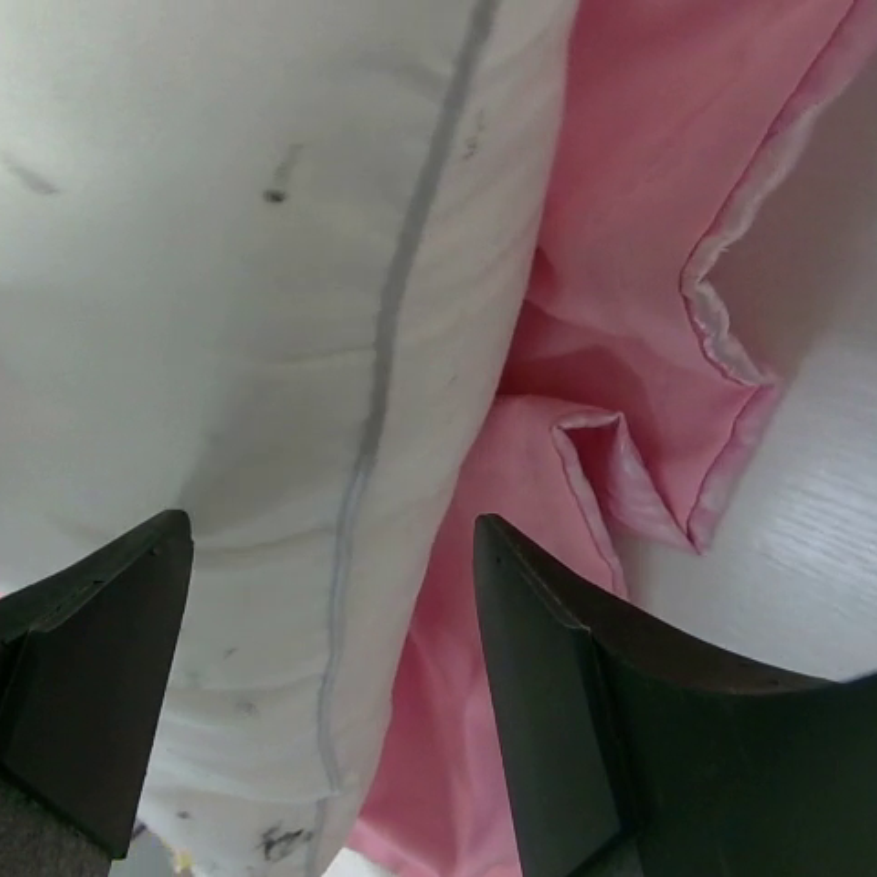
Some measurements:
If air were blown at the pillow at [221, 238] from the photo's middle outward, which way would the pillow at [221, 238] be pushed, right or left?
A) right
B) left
B

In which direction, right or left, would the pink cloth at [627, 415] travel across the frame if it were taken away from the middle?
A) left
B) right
B

